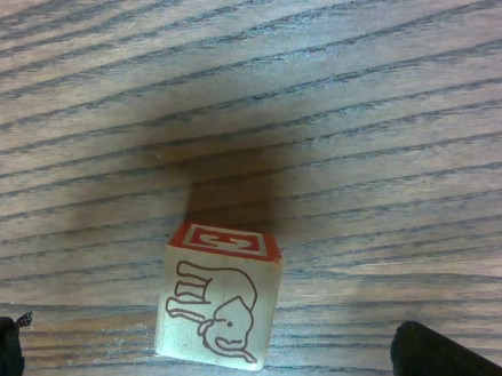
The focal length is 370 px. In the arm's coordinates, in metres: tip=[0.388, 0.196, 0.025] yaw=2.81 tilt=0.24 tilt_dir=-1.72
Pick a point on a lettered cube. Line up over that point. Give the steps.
Lettered cube: at (223, 266)
Spot straight below the gripper: (215, 338)
Error right in the picture ~ 0.002 m
Error up in the picture ~ 0.020 m
Picture right, in the arm's axes = (cos(yaw), sin(yaw)) = (cos(2.81), sin(2.81)) = (-0.946, 0.326)
Picture up, in the arm's axes = (-sin(yaw), cos(yaw)) = (-0.326, -0.946)
Move = error right * picture right + error up * picture up = 0.002 * (-0.946, 0.326) + 0.020 * (-0.326, -0.946) = (-0.008, -0.018) m
Target = tip + move = (0.388, 0.196) + (-0.008, -0.018) = (0.380, 0.178) m
Distance to move = sqrt((-0.008)**2 + (-0.018)**2) = 0.01970 m
Already lined up (within 0.02 m)? 0.01970 < 0.02, so yes
